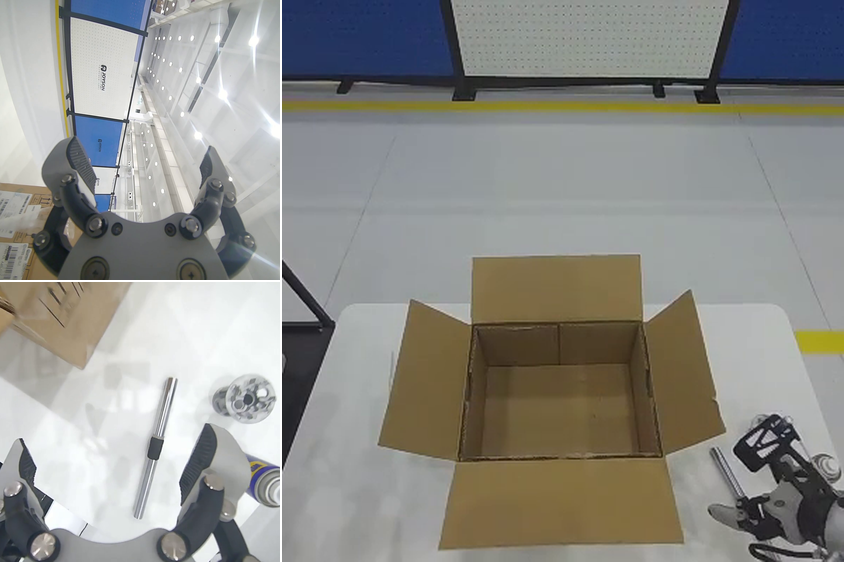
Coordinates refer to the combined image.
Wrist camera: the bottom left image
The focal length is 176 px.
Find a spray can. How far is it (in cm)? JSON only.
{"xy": [272, 483], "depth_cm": 16.9}
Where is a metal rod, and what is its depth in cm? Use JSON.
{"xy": [155, 449], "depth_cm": 26.5}
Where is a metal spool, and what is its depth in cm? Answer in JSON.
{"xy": [245, 397], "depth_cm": 20.6}
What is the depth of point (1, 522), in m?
0.079
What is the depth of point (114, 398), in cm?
28.1
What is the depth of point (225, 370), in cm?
25.5
